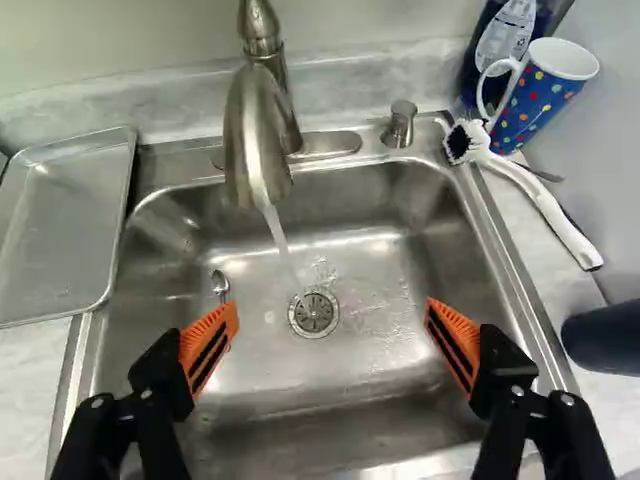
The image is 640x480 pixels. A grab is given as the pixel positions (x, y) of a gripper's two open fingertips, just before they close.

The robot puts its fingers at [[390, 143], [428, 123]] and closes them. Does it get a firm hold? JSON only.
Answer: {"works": false, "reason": "slips"}

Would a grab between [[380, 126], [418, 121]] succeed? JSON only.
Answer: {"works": true}

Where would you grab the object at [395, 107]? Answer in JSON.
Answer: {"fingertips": [[381, 121], [418, 129]]}

